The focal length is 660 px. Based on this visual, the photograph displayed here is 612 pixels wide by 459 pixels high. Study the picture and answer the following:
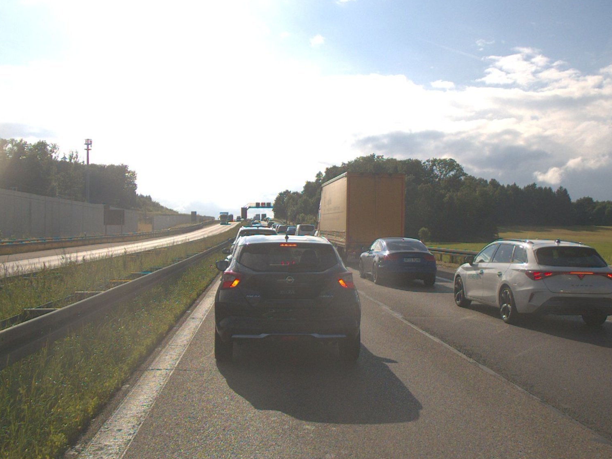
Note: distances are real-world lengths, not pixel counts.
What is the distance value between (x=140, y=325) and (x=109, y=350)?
2524mm

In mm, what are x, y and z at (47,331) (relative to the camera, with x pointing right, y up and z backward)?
(-2486, -939, -6283)

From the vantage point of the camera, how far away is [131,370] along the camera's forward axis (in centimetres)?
710

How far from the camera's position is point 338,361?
25.5 ft

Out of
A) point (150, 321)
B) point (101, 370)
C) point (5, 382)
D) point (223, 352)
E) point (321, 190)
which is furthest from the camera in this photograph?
point (321, 190)

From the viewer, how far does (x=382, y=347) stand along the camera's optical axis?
8.69 metres

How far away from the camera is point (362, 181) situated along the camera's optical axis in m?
28.5

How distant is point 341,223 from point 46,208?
2242 inches

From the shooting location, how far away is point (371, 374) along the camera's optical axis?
719cm

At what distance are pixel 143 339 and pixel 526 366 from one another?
473cm

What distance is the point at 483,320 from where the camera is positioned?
1195 cm

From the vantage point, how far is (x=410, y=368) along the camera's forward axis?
750 centimetres

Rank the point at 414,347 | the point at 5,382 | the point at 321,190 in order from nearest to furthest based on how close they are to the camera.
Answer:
the point at 5,382
the point at 414,347
the point at 321,190

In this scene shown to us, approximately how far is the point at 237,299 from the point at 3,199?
63679 mm

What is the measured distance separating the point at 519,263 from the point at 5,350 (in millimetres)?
8946

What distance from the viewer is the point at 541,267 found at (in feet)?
36.1

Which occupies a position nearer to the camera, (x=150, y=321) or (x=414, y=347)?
(x=414, y=347)

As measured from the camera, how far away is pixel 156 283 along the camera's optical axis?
1278 cm

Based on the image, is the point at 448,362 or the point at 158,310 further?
the point at 158,310

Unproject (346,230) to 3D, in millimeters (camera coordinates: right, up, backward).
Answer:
(1738, -28, -28776)

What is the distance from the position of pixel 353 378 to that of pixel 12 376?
11.2 feet

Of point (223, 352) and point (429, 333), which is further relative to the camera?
point (429, 333)

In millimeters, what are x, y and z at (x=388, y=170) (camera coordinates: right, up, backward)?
(3581, 2422, -28661)
